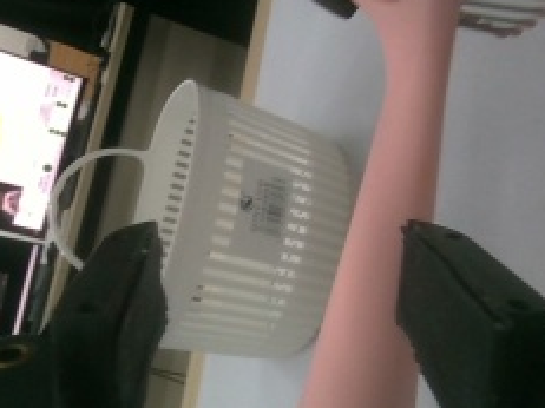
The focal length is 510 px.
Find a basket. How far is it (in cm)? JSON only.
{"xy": [246, 189], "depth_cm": 25.6}
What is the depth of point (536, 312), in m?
0.066
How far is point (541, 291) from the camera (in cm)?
17.4
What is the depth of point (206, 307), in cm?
25.8
